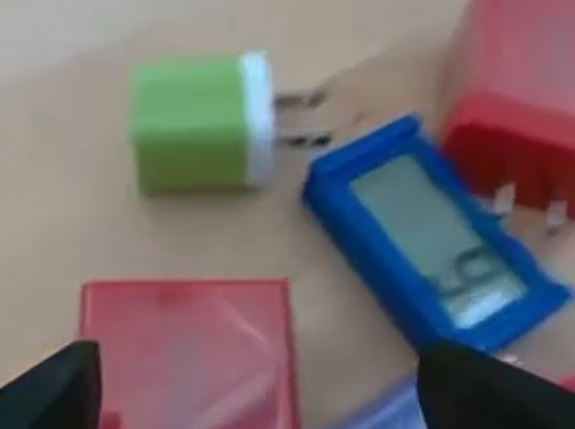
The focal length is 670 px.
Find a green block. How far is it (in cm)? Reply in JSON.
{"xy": [201, 129], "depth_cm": 16.0}
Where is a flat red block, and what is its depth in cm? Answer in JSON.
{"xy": [191, 413], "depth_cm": 12.8}
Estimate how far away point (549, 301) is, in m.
0.15
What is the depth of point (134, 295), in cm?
14.0
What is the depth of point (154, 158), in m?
0.17
